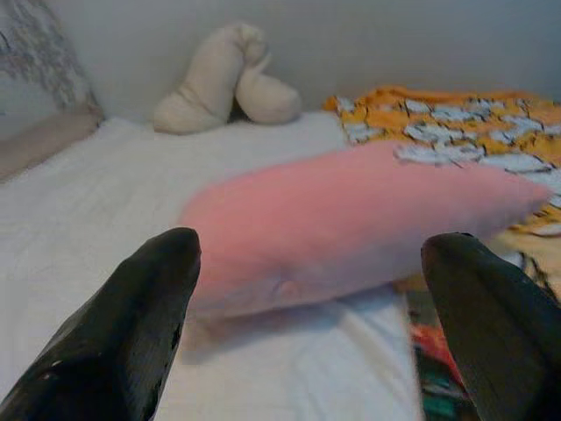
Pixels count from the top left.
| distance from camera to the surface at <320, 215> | 14 inches |
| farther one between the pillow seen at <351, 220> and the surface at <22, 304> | the surface at <22, 304> |
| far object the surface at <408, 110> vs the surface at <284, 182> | the surface at <408, 110> |
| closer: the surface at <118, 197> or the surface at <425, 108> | the surface at <118, 197> |
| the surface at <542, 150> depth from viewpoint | 31 inches |
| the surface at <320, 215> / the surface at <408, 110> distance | 35 inches |
